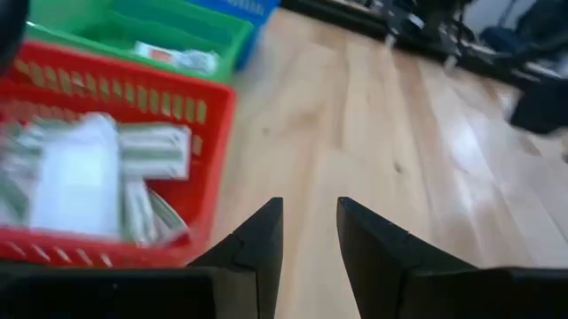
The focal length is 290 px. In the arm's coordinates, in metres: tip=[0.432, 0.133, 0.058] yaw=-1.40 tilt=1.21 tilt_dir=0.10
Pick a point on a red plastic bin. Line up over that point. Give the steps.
Red plastic bin: pixel (124, 97)
Where the gripper would land: (282, 289)
Error right in the image ≈ -0.104 m
Error up in the image ≈ 0.081 m
Image right, in the arm's axes = (cos(yaw), sin(yaw)) = (cos(-1.40), sin(-1.40)) = (0.170, -0.985)
Image up, in the arm's axes = (-sin(yaw), cos(yaw)) = (0.985, 0.170)
Move = error right · image right + error up · image up = -0.104 · (0.170, -0.985) + 0.081 · (0.985, 0.170) = (0.062, 0.116) m
Goal = tip + move = (0.432, 0.133) + (0.062, 0.116) = (0.494, 0.249) m
Distance to move = √(0.062² + 0.116²) = 0.132 m
Lined up before the move (within 0.02 m)? 0.132 ≥ 0.02, so no
